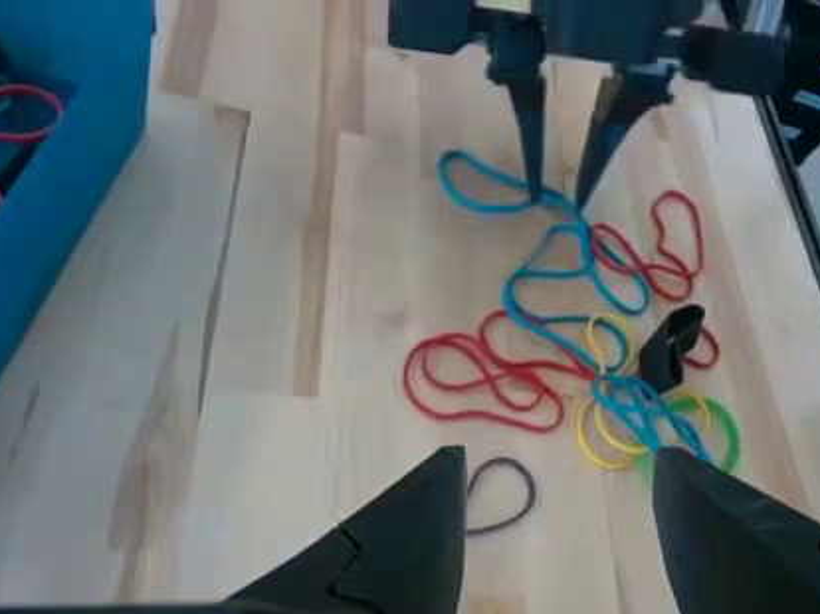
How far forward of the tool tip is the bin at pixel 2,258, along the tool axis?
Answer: 9.9 cm.
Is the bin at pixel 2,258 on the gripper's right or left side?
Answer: Left.
